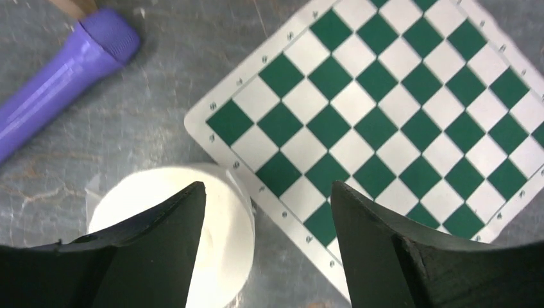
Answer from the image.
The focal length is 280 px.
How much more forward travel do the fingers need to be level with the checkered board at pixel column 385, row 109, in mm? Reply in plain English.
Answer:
Still 150 mm.
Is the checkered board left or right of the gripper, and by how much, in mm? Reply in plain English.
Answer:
About 127 mm right, I think.
